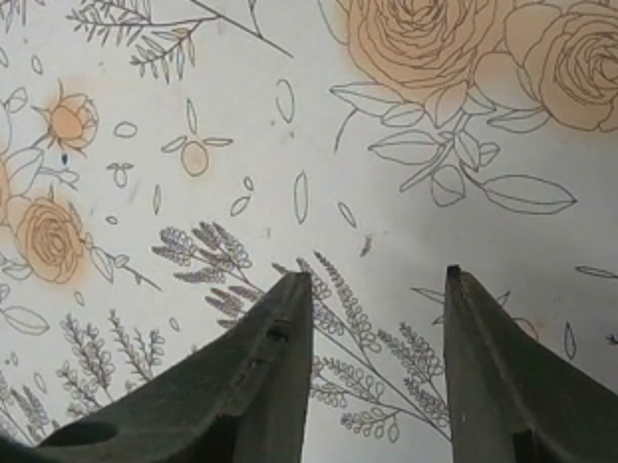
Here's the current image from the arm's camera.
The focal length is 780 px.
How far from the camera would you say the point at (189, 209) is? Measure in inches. 8.6 inches
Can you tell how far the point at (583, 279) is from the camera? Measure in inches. 6.5 inches
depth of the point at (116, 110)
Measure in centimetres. 22.7 centimetres
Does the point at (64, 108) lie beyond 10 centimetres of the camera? Yep
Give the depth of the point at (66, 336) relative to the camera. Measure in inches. 10.0 inches
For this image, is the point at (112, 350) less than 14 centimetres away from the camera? Nope
